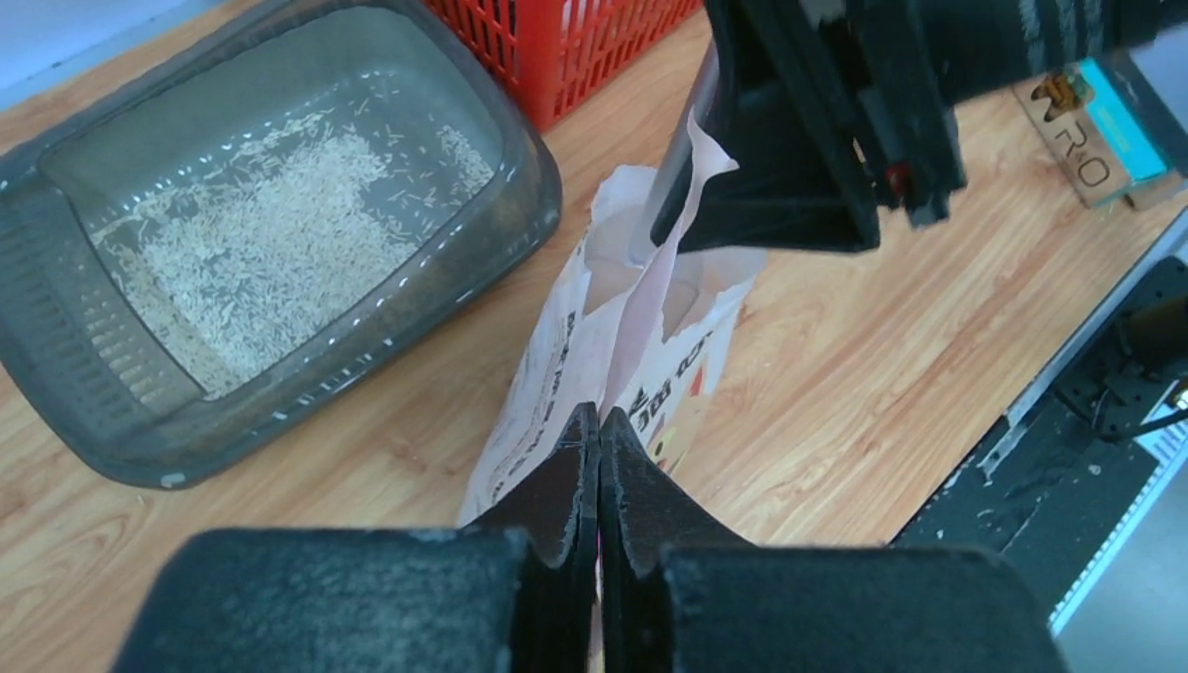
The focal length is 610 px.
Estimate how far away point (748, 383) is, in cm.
48.4
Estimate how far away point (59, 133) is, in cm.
38.6
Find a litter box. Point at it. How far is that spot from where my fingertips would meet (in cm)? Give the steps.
Where the fingertips would meet: pixel (599, 413), depth ≈ 14.9 cm
Litter box: pixel (261, 216), depth ≈ 46.8 cm
Forward = object depth - fingertip depth = 46.8 - 14.9 = 31.9 cm
Right of the fingertips ≈ -26.6 cm
Down from the fingertips ≈ -11.5 cm
Straight-line distance = √(forward² + right² + down²) = √(31.9² + (-26.6)² + (-11.5)²) = 43.1 cm
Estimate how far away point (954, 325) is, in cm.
52.1
